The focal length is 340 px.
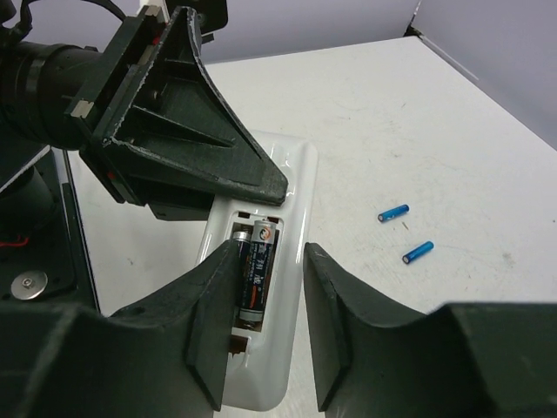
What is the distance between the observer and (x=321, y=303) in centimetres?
9.8

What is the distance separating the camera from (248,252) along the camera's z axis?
0.490ft

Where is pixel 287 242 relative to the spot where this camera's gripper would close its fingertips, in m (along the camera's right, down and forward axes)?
(0.008, -0.003, 0.004)

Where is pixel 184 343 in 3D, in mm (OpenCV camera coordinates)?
(-18, 26, 66)

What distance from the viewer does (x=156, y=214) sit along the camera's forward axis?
20.1 cm

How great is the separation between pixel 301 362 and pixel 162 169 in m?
0.233

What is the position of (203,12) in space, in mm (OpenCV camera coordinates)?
(-50, -132, 230)

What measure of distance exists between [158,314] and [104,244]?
0.325m

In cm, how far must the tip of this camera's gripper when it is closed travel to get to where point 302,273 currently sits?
1.8

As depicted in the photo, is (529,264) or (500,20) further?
(500,20)

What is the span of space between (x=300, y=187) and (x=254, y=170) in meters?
0.025

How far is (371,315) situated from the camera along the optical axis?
72 millimetres

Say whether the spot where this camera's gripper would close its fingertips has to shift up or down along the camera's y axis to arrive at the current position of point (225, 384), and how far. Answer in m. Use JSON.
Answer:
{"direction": "down", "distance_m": 0.047}

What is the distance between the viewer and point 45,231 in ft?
1.134

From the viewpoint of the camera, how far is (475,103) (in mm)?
615

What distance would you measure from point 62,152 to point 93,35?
0.220 m

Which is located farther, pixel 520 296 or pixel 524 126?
pixel 524 126

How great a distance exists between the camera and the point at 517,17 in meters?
0.600

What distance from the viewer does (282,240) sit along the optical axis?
15.4 cm

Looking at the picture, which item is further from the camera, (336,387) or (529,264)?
(529,264)

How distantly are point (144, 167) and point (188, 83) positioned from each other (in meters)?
0.056

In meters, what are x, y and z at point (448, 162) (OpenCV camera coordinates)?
(0.255, -0.067, 0.505)

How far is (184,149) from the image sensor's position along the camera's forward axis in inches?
6.38

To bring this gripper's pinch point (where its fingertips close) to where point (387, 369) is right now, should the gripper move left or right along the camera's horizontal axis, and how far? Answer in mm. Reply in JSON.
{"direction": "right", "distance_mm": 20}

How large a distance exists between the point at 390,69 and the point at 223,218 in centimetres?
60.7

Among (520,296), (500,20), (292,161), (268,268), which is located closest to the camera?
(268,268)

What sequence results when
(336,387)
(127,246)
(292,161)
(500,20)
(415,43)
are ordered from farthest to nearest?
(415,43) → (500,20) → (127,246) → (292,161) → (336,387)
